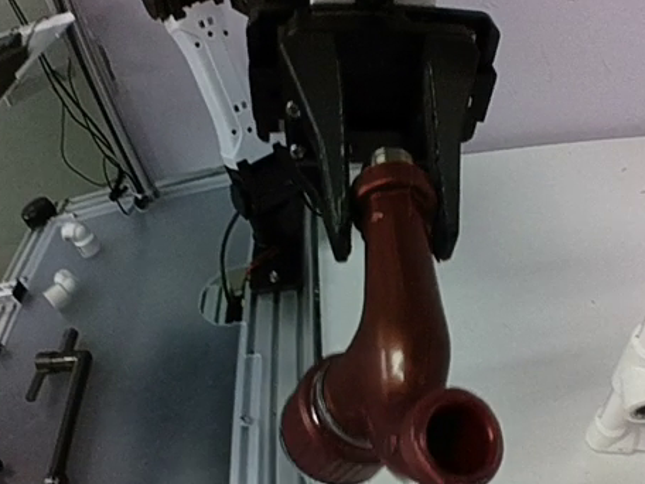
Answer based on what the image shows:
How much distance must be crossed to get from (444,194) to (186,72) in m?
0.672

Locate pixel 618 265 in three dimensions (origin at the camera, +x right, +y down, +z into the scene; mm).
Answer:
(385, 25, 553)

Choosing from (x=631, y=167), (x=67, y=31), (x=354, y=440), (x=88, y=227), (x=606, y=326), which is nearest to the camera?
(x=354, y=440)

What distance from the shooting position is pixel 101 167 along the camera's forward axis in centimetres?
85.0

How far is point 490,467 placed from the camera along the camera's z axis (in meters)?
0.079

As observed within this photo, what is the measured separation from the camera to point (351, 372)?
112 mm

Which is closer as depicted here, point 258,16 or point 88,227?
point 258,16

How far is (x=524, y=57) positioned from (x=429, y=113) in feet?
2.123

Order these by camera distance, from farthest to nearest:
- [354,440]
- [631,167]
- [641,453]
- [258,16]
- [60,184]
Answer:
[60,184] → [631,167] → [641,453] → [258,16] → [354,440]

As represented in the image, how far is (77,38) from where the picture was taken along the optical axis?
63.5 cm

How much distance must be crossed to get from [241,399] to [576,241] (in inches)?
18.75

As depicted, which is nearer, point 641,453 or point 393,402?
point 393,402

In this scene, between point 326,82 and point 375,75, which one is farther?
point 375,75

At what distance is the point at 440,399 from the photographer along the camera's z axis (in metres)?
0.085

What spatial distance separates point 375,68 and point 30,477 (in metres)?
0.594

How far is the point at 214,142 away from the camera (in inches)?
31.71

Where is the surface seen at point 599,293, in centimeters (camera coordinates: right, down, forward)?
(33.8, 5.9, 52.9)

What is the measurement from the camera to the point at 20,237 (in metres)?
1.400

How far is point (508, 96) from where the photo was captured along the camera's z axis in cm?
73.4

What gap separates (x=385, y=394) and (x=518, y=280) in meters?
0.526

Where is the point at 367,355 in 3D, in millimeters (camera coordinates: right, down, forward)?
(10, 26, 108)

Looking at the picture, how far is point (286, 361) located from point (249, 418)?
8.0cm

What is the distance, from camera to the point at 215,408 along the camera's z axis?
20.15 inches
